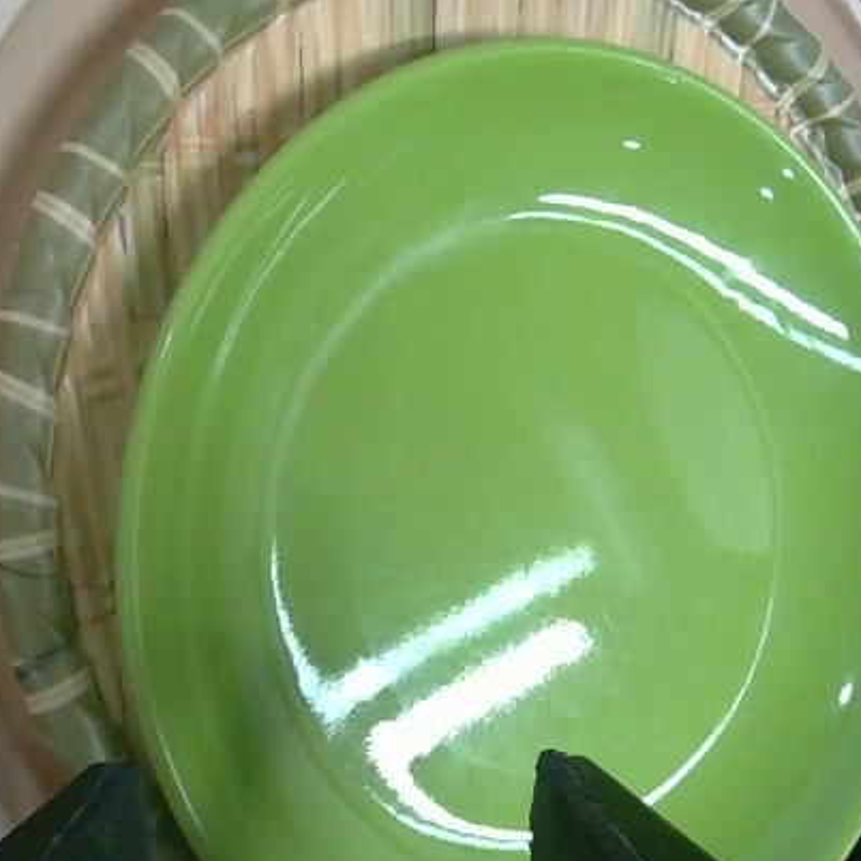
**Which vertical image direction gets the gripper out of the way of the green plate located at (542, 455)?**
Down.

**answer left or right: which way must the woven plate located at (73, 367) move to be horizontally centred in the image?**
Right.

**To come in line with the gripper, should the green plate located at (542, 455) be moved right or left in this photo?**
Left.

